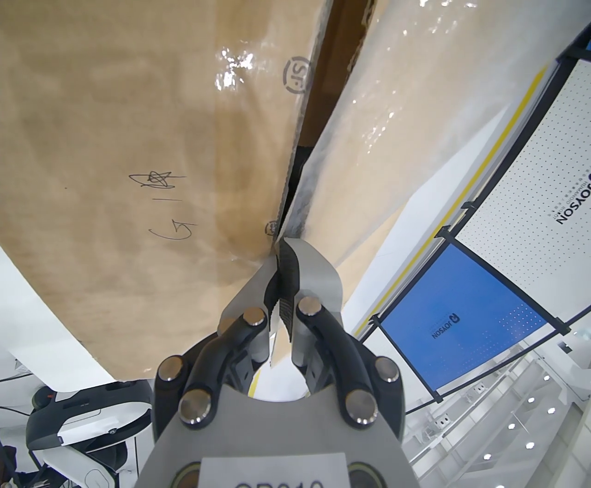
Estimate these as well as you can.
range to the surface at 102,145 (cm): 7
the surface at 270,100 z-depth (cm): 8
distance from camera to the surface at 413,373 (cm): 251
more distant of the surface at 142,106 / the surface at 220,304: surface at 220,304
